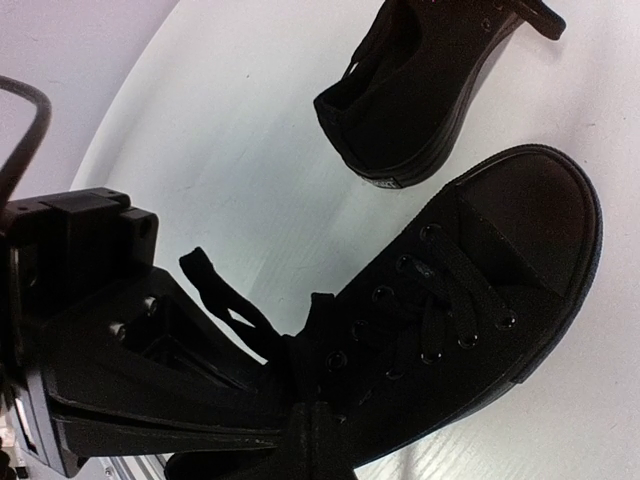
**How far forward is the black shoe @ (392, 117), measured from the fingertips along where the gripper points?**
0.094 metres

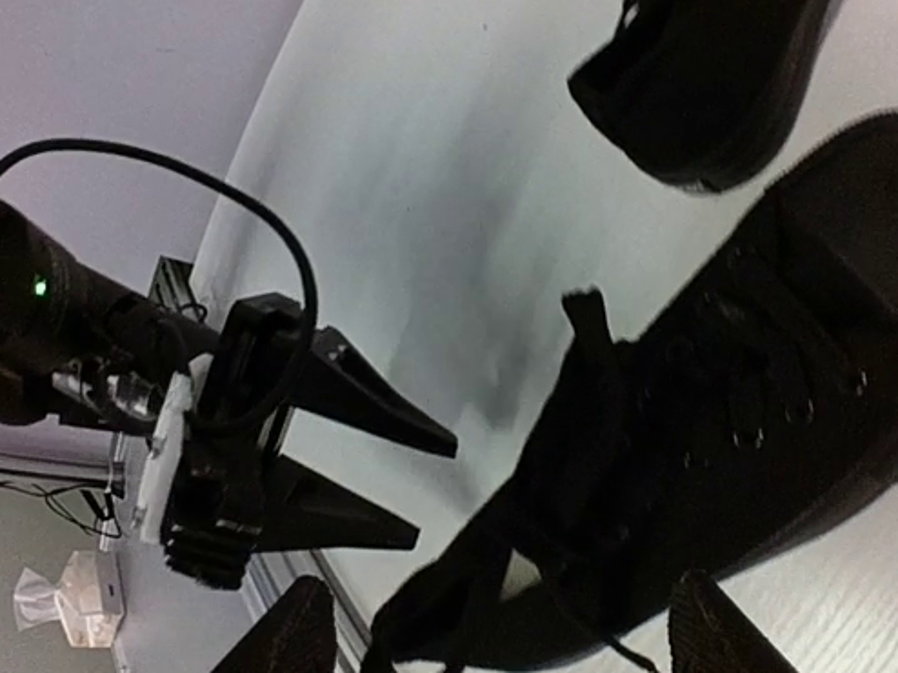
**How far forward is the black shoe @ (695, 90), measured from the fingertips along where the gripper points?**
0.129 metres

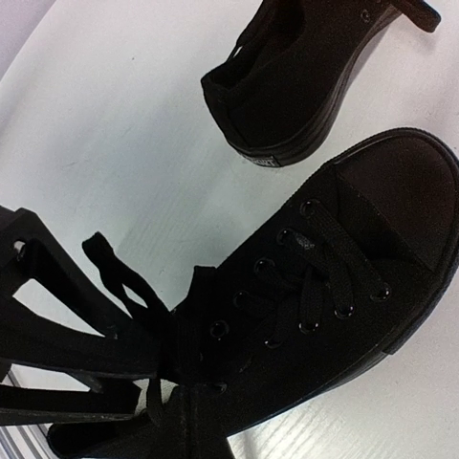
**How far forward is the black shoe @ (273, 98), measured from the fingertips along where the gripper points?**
0.096 metres

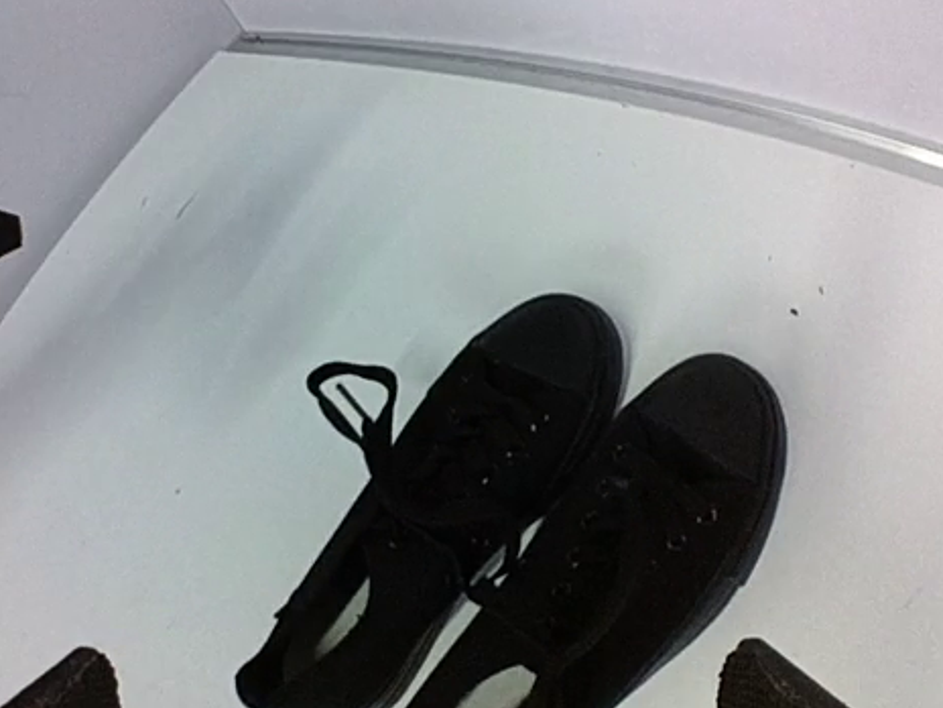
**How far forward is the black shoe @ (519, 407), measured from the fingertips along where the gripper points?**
0.207 metres

